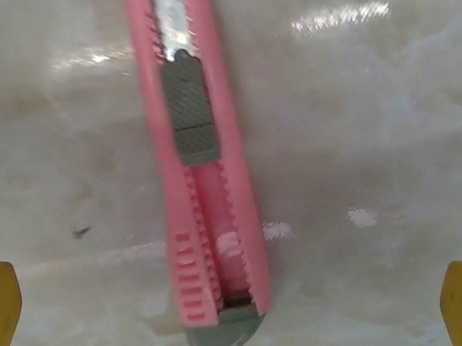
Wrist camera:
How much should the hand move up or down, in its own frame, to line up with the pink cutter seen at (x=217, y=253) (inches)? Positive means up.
-1.5

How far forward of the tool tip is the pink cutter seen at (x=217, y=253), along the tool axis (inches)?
2.0

